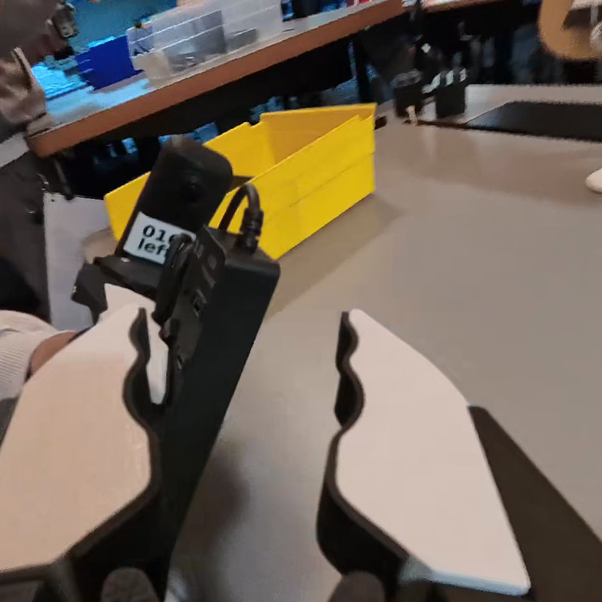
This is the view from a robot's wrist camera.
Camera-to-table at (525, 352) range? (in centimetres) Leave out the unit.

33.0

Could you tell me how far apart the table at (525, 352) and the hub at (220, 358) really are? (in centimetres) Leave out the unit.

24.8

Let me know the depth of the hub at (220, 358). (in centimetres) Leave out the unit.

16.1

